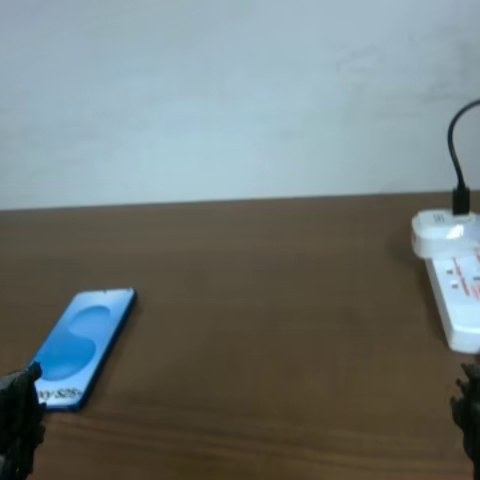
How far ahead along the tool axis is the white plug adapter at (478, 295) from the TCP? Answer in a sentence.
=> The axial distance from the jaws to the white plug adapter at (478, 295) is 9.9 inches.
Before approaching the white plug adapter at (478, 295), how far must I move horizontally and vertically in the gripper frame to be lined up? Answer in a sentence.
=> The alignment correction needed for the white plug adapter at (478, 295) in the tool frame is 7.9 inches to the right and 5.1 inches down.
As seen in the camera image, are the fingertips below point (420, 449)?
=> No.
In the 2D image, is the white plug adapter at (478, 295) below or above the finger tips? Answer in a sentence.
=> In the 2D image, the white plug adapter at (478, 295) is above the finger tips.
